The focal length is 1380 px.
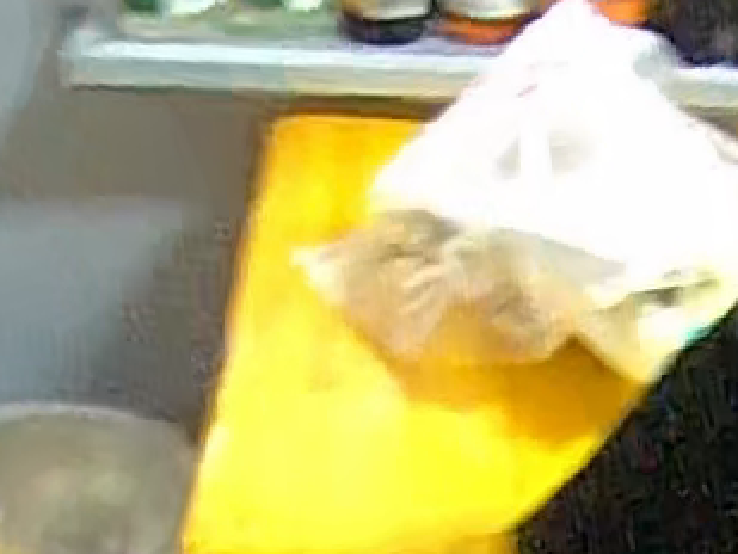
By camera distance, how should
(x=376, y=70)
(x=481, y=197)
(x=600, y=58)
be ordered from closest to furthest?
(x=481, y=197) → (x=600, y=58) → (x=376, y=70)

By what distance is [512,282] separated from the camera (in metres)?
0.61

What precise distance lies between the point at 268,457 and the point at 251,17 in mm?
360

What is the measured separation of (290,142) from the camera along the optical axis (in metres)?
0.90

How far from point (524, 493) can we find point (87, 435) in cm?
32.9

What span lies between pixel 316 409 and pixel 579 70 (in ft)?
0.65

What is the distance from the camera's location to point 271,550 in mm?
574

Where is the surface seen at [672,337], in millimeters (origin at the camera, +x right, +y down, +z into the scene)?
(138, 27, 621)

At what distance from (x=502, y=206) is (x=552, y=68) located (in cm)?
7.5

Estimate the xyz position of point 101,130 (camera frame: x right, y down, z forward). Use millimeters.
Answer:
(-179, -97, 966)

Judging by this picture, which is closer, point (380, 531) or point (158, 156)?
point (380, 531)

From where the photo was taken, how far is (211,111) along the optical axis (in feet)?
3.05

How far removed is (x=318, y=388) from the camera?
2.197 ft

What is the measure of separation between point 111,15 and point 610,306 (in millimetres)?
414

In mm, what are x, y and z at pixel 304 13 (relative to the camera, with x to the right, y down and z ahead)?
(-39, -165, 895)

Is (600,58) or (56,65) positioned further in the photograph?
(56,65)

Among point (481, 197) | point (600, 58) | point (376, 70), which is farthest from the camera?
point (376, 70)

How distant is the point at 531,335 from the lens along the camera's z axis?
24.51 inches

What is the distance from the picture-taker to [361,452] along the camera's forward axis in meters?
0.64

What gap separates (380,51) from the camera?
2.936 ft

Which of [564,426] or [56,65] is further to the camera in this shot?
[56,65]

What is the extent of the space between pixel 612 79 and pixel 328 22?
290 millimetres

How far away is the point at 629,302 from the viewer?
1.998 ft
